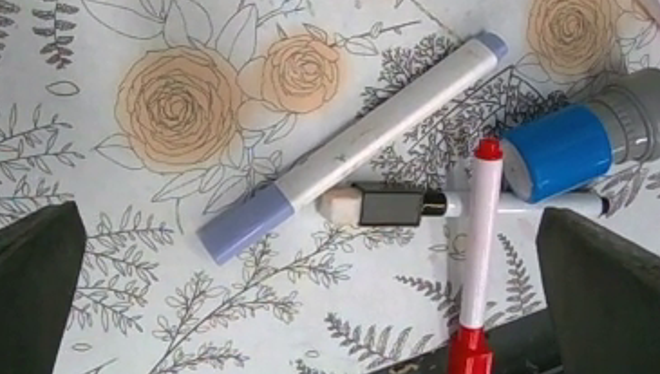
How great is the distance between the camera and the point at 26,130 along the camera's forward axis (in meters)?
0.23

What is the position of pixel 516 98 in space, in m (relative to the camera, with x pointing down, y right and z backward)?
(-0.033, 0.068, -0.284)

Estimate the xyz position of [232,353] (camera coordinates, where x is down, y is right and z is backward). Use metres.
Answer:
(0.057, -0.034, -0.272)

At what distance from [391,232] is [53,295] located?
16.2cm

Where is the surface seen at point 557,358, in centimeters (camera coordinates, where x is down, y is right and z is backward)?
(7.2, 9.6, -33.6)

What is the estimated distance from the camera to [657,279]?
106 mm

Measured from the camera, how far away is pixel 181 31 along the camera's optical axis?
0.784 ft

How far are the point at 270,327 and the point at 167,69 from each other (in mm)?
97

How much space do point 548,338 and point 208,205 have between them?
159 mm

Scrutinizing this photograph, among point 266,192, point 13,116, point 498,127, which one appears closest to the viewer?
point 13,116

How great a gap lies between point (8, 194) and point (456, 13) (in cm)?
15.8

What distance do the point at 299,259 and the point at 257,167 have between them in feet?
0.12

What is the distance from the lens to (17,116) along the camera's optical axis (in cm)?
22.9

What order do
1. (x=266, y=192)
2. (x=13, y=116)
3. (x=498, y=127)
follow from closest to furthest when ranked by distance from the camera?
(x=13, y=116), (x=266, y=192), (x=498, y=127)

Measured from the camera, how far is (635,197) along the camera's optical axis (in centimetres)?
31.3

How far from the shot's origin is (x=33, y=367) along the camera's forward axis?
0.13 m

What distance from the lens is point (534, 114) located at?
28.8 cm

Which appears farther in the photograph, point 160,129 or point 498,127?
point 498,127

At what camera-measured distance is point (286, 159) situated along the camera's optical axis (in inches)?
10.27

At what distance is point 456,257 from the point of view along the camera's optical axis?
29.2 centimetres

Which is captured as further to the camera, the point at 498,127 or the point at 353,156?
the point at 498,127
